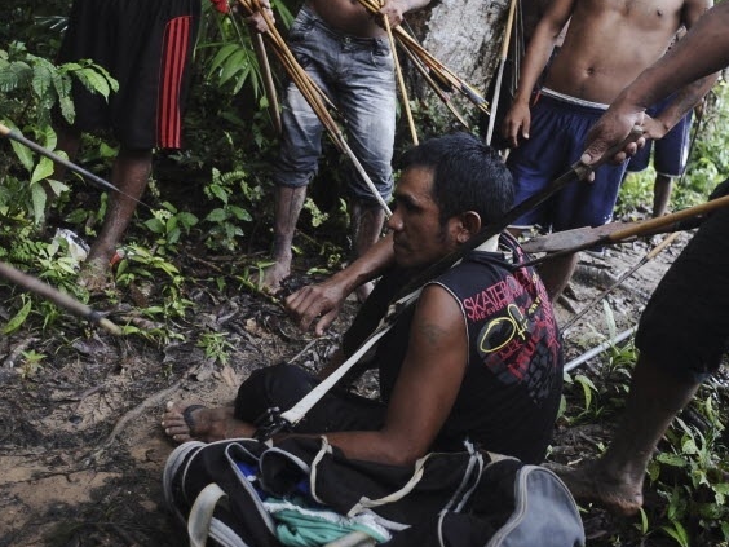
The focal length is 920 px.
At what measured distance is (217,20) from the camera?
4646 mm

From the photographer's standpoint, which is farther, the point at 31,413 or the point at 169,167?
the point at 169,167

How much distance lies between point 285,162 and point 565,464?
1750mm

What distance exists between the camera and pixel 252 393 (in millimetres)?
2676

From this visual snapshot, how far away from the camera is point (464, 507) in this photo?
6.93 ft

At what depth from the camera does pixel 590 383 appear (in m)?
3.55

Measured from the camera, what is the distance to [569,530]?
6.81 feet

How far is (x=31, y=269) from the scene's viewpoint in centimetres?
345

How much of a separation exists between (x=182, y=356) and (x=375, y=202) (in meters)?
1.17

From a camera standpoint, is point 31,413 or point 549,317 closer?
point 549,317

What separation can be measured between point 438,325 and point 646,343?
0.70 meters

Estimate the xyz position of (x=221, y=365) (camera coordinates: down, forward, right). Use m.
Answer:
(0.33, 3.47, -0.52)

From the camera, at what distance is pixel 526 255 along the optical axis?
103 inches

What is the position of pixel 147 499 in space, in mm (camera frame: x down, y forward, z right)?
(613, 2641, -585)

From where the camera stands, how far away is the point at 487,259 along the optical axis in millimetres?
2268

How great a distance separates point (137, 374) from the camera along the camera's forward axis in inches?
130

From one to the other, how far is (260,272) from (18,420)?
1.35 meters

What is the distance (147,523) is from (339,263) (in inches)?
80.7

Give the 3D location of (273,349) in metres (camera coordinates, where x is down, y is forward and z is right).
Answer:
(0.30, 3.70, -0.35)

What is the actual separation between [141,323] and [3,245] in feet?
1.83

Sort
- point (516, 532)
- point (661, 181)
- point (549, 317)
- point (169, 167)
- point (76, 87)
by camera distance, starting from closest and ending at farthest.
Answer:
point (516, 532) → point (549, 317) → point (76, 87) → point (169, 167) → point (661, 181)

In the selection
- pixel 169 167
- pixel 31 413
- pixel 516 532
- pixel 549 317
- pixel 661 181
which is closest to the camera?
pixel 516 532
